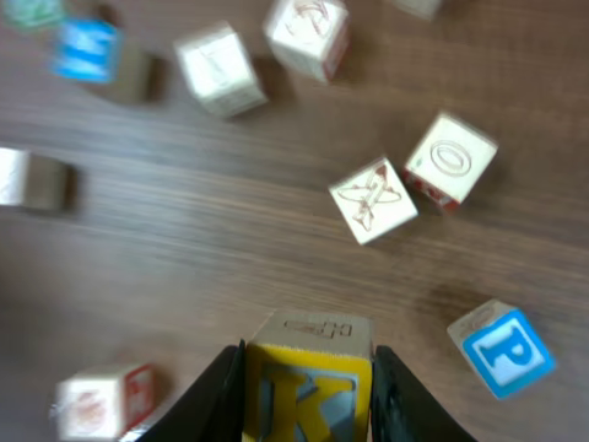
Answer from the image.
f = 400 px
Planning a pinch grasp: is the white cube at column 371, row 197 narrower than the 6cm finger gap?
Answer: Yes
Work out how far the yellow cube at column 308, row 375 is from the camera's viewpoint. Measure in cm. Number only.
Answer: 8.7
